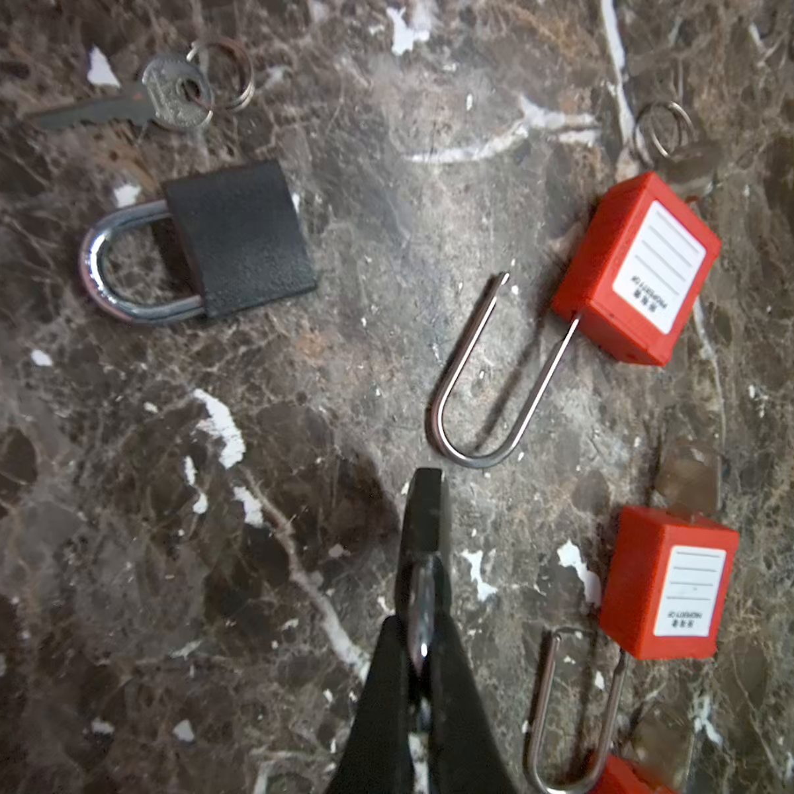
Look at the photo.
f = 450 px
<question>Tell me how long the dark padlock is, end to end. (Unit: cm)</question>
<answer>5.0</answer>
<question>What's the depth to the key near (170, 97) in cm?</question>
<answer>11.1</answer>
